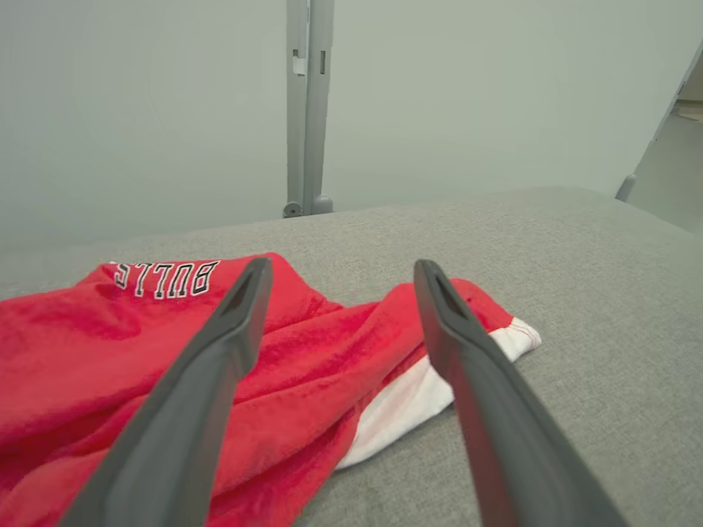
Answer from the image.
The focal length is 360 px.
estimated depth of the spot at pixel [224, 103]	54 centimetres
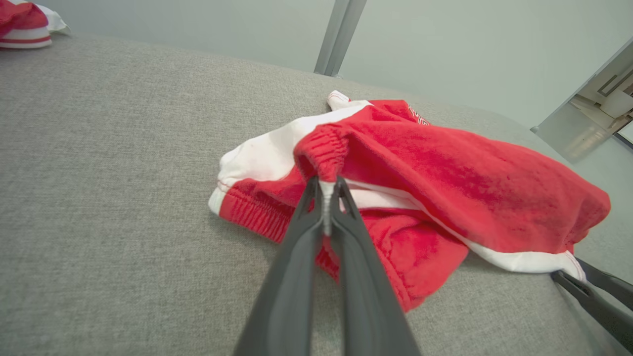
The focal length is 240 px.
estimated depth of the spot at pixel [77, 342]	9 centimetres
